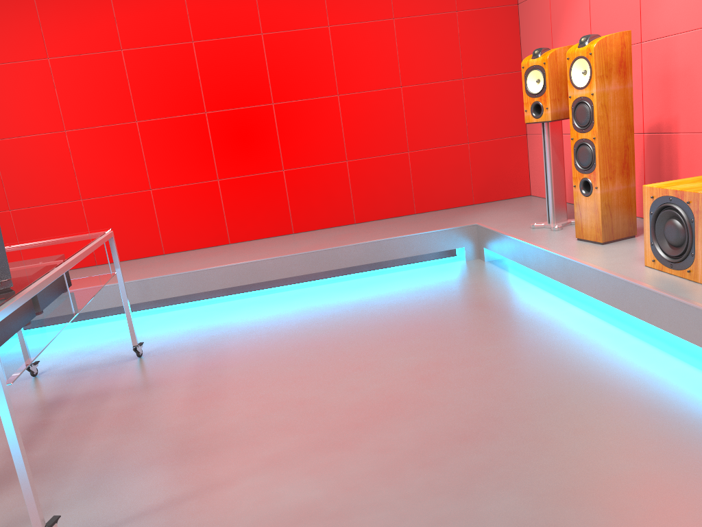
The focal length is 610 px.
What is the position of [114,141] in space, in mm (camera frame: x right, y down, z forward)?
(-1726, -887, 4430)

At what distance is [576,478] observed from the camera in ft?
5.53

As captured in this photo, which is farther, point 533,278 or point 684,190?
point 533,278

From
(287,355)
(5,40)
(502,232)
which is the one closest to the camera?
(287,355)

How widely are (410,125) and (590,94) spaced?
1915 mm

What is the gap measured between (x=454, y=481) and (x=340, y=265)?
243 cm

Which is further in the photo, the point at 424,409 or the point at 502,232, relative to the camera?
the point at 502,232

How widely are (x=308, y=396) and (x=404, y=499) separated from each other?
2.66 ft

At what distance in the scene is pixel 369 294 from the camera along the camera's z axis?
374 cm

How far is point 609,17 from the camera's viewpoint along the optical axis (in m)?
3.63

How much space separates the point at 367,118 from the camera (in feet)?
15.4

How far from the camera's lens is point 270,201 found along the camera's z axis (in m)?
4.71

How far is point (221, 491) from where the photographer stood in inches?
73.3

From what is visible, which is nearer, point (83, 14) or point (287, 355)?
point (287, 355)

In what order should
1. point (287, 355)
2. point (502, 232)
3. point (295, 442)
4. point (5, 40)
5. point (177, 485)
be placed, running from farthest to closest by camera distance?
point (5, 40)
point (502, 232)
point (287, 355)
point (295, 442)
point (177, 485)

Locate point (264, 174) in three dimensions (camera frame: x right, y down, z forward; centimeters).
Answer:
(-66, -68, 466)

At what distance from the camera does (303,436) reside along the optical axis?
83.6 inches

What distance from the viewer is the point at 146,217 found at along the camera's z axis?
180 inches

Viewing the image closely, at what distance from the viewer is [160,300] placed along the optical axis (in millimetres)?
4120

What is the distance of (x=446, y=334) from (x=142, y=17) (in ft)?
10.4

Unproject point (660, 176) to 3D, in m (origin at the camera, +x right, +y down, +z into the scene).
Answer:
(1.74, -0.49, 3.42)

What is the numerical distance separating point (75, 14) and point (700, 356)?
14.1 ft

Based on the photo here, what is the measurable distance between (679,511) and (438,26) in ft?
13.1
